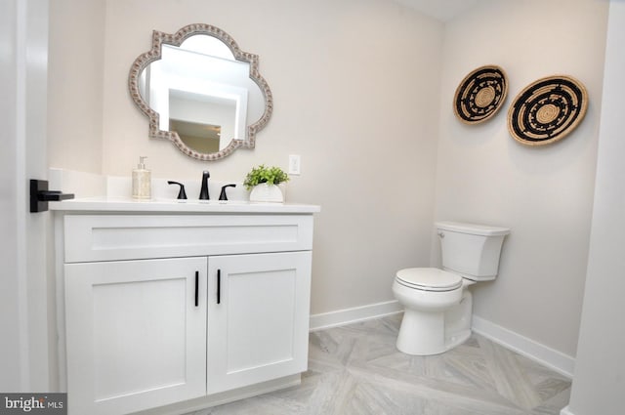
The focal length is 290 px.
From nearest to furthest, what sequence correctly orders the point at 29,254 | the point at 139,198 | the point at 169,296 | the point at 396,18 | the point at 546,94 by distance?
the point at 29,254
the point at 169,296
the point at 139,198
the point at 546,94
the point at 396,18

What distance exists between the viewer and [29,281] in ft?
1.77

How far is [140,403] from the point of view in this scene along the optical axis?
105cm

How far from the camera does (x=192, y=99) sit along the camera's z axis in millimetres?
1525

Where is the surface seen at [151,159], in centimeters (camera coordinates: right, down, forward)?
(-83, -25, 147)

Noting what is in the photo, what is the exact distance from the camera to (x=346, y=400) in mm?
1296

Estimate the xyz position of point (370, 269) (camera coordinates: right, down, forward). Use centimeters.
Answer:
(43, 47, 214)

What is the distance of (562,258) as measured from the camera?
1603 mm

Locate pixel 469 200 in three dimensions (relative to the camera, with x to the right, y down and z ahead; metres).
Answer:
(1.15, -0.05, 2.09)

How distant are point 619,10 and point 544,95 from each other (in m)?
0.63

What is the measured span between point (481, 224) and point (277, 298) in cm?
155

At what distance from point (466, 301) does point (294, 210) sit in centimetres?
145

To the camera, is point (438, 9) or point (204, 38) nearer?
point (204, 38)

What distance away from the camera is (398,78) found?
7.01 feet

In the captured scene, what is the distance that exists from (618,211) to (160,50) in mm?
2081

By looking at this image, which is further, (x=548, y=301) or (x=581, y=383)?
(x=548, y=301)

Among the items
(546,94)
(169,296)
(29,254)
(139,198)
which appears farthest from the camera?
(546,94)

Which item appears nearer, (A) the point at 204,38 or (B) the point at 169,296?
(B) the point at 169,296

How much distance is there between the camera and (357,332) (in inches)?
76.4

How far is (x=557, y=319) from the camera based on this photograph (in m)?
1.61

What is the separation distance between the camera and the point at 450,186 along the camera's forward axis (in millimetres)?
2238

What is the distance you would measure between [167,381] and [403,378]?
1109 millimetres

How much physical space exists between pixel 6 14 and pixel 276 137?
4.32ft
